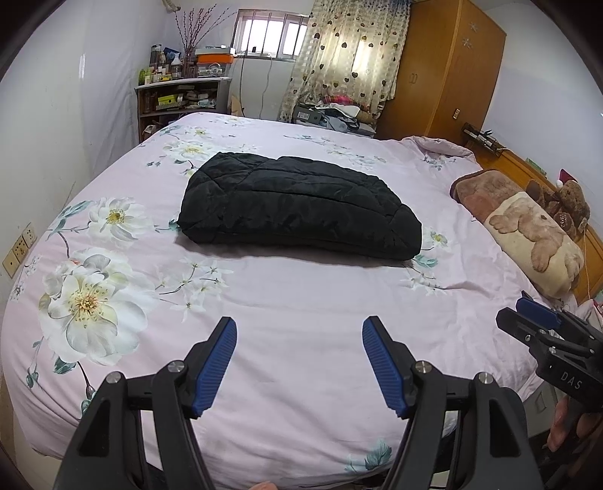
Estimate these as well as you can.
### I need to know: is the spot at pixel 411,244 over 100 cm from the camera?
No

### If I'm looking through this camera, how far away is the spot at pixel 438,176?
104.2 cm

### Estimate, in the real 3D scene, the distance from the spot at pixel 348,146 to the spot at pixel 404,135.
88.7 cm

### What's the range from the camera to the spot at pixel 404,135?
152.4 cm

